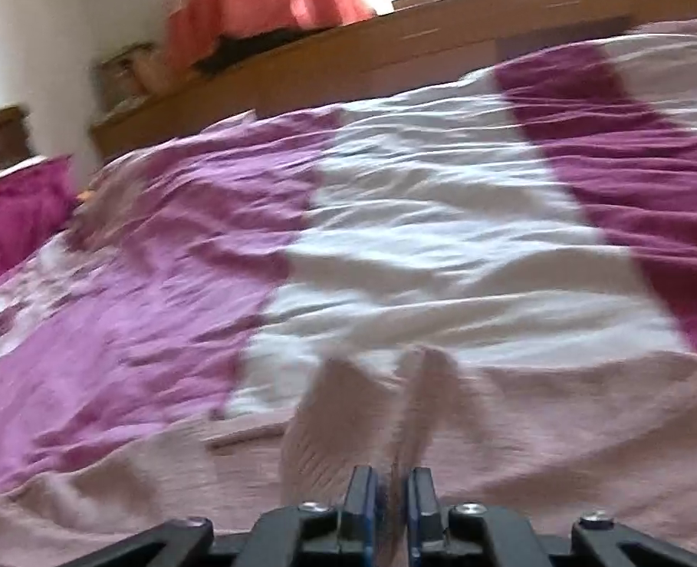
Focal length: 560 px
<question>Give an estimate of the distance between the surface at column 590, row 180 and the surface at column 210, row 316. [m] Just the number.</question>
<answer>0.385</answer>
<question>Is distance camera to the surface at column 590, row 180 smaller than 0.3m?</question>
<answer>No</answer>
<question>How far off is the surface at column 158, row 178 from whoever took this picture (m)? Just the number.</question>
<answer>1.078</answer>
